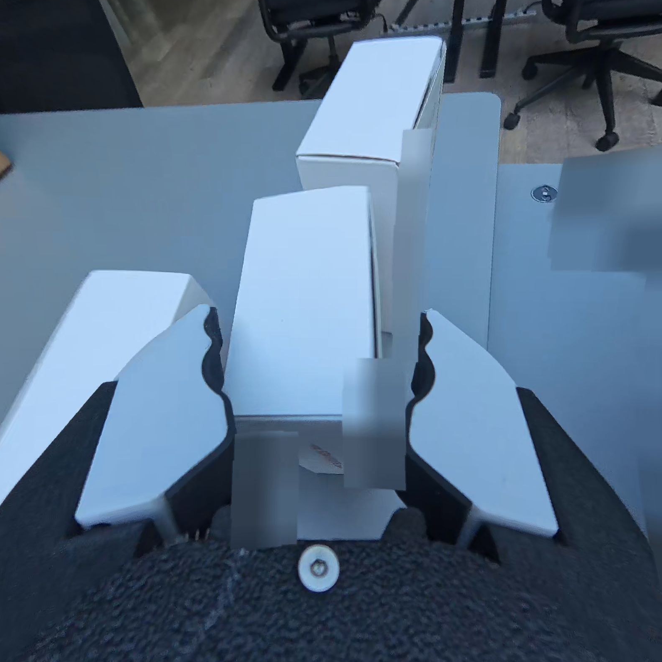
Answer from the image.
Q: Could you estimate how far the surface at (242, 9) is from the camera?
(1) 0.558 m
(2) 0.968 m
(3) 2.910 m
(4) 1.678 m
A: 3
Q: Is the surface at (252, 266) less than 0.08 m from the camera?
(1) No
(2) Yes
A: 1
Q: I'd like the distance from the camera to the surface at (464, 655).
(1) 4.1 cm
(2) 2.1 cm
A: 1
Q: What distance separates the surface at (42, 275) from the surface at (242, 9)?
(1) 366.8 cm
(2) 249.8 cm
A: 1
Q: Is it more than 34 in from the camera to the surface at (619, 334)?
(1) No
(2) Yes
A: 1
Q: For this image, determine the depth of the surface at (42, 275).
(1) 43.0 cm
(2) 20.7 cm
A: 1
